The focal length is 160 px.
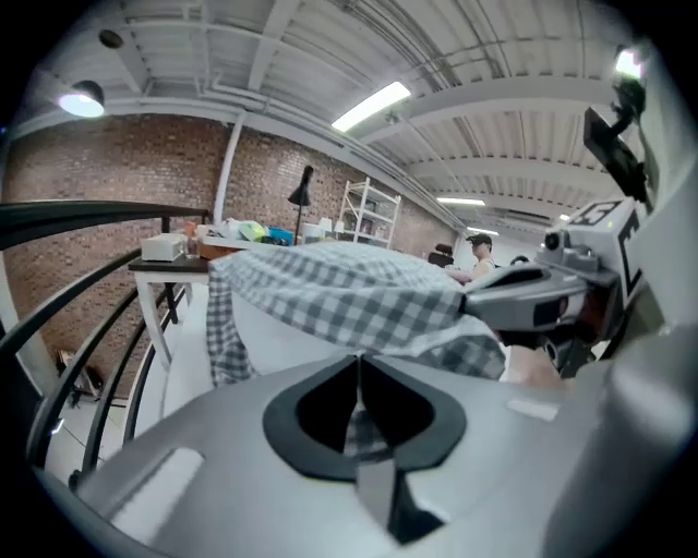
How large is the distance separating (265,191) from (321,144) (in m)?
1.321

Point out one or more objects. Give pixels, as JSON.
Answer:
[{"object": "blue-and-white checked fabric pillowcase", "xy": [349, 294]}]

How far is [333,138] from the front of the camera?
2.382 meters

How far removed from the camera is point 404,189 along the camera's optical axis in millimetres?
4007

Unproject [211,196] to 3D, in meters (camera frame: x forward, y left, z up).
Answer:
(1.855, 2.107, 1.174)

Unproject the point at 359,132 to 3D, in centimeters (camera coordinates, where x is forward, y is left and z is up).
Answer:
(235.3, -9.7, 251.3)

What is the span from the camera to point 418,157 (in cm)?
298.2

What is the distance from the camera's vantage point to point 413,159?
3127 mm

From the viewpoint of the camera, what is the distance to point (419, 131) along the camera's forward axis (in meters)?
2.136

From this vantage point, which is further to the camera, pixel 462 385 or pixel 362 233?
pixel 362 233

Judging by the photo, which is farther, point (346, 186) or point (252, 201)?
point (346, 186)

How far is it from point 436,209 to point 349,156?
11.961 ft

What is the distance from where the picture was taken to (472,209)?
4.580 metres

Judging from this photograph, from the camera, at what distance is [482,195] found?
3.495m

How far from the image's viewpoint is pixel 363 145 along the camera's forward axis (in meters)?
2.442

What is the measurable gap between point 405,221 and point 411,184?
104.8cm

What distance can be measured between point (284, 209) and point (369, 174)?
2.001 metres
